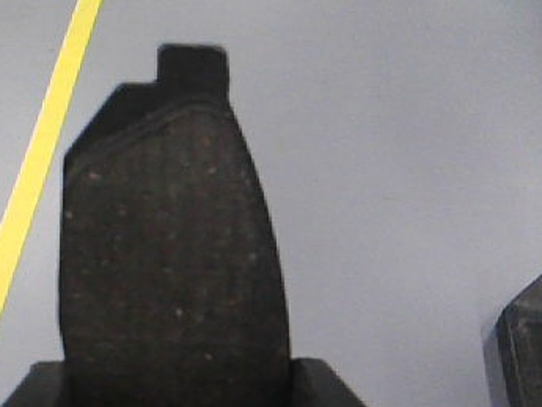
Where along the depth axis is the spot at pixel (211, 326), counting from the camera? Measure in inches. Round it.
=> 5 in
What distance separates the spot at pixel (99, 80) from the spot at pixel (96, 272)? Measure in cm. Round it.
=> 160 cm
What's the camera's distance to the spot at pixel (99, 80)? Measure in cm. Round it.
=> 166 cm
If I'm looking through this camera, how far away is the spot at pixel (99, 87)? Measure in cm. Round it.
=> 164 cm
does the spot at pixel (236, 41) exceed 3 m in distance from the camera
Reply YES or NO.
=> NO
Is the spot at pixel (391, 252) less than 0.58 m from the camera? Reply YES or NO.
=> NO
